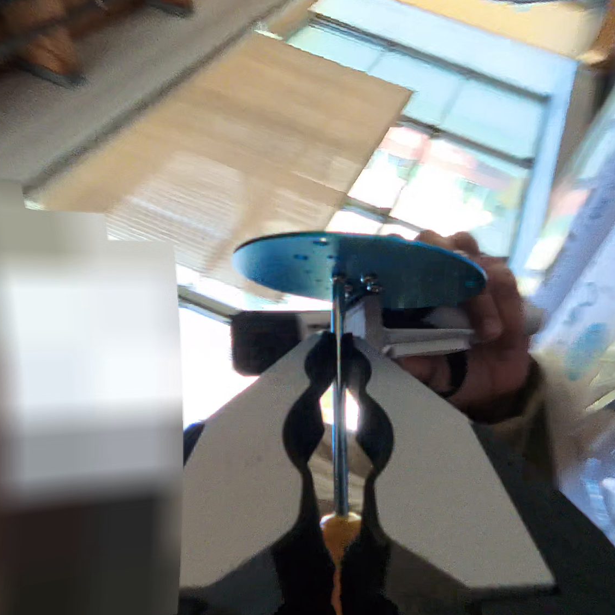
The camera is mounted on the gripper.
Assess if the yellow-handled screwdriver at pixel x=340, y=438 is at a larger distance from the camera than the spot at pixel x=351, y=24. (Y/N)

N.

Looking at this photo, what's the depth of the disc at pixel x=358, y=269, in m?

0.133 m.

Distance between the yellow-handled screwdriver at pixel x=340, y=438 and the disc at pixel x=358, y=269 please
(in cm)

5.1 cm.

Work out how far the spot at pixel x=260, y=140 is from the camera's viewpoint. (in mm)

2966 mm.

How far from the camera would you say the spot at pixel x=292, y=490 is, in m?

0.075 m.

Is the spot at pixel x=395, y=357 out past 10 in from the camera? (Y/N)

N.

